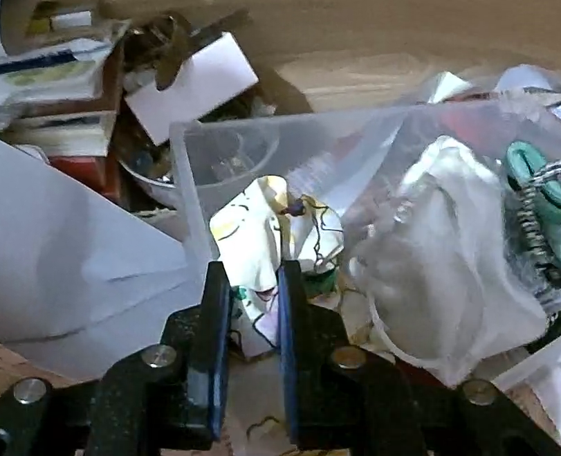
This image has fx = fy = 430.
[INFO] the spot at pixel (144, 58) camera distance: 0.232 metres.
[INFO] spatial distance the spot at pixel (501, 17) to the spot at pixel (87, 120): 0.366 metres.
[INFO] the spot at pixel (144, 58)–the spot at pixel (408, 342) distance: 0.212 metres.
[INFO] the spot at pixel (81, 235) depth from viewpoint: 0.201 metres.
